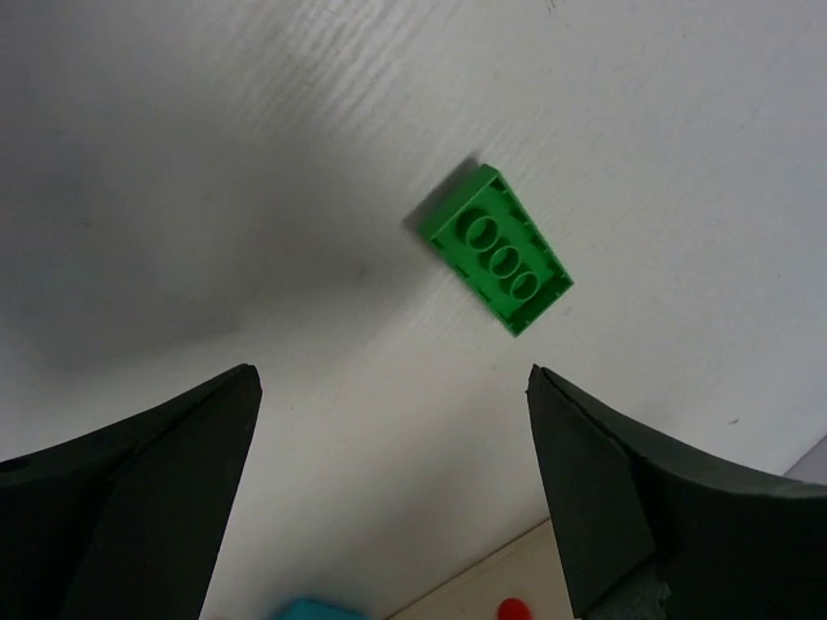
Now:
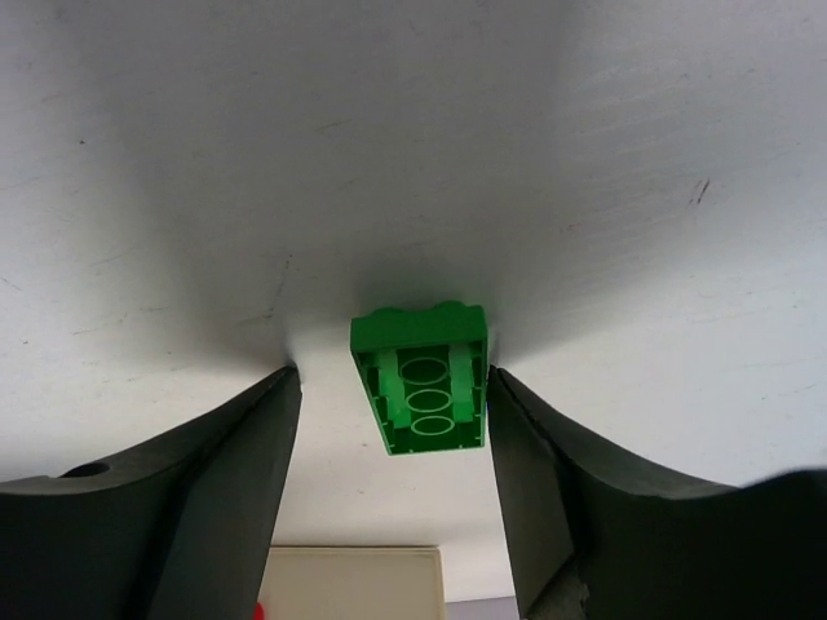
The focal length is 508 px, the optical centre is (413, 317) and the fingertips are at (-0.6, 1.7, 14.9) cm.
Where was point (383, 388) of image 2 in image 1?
[467, 268]
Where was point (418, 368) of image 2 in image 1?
[478, 233]
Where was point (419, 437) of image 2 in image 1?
[523, 305]
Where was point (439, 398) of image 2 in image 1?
[511, 254]
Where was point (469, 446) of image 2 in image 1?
[563, 289]
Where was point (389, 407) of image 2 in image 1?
[478, 286]
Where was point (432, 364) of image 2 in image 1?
[484, 223]
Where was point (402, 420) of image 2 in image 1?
[500, 295]
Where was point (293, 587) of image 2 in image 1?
[544, 570]
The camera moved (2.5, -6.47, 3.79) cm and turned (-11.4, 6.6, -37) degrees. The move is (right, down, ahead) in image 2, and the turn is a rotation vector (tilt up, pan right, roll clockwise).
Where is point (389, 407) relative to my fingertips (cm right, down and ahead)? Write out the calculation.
Match in image 1: (478, 286)
Lens distortion: small
With the camera's turn undone = (478, 286) rotated by (11.4, -6.6, 37) degrees = (461, 218)
Parallax in y = 218 - 407 = -189 px
Pixels from centre = 218 - 317 = -99 px
Depth = (focal length * move down - pixels from centre * move ahead) / parallax = (508 * (-6.47) - (-99) * 3.79) / (-189) = (-3286.76 - (-375.21)) / (-189) = -2911.55 / (-189) = 15.4 cm
Right of the camera = (x - centre x) * depth / focal length = (389 - 413) * 15.4 / 508 = -0.7 cm
Down from the camera = (y - centre y) * depth / focal length = (407 - 317) * 15.4 / 508 = 2.7 cm
From the fingertips = (right, down, depth) - fingertips = (-0.7, 2.7, 15.4) - (-0.6, 1.7, 14.9) = (-0.1, 1.0, 0.5) cm
Between the fingers? maybe
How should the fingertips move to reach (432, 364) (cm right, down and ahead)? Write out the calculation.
Match in image 1: (484, 223)
Lens distortion: small
With the camera's turn undone = (484, 223) rotated by (11.4, -6.6, 37) degrees = (506, 169)
Parallax in y = 169 - 364 = -195 px
Pixels from centre = 169 - 317 = -148 px
Depth = (focal length * move down - pixels from centre * move ahead) / parallax = (508 * (-6.47) - (-148) * 3.79) / (-195) = (-3286.76 - (-560.92)) / (-195) = -2725.84 / (-195) = 14.0 cm
Right of the camera = (x - centre x) * depth / focal length = (432 - 413) * 14.0 / 508 = 0.5 cm
Down from the camera = (y - centre y) * depth / focal length = (364 - 317) * 14.0 / 508 = 1.3 cm
From the fingertips = (right, down, depth) - fingertips = (0.5, 1.3, 14.0) - (-0.6, 1.7, 14.9) = (1.1, -0.4, -0.9) cm
Between the fingers? yes
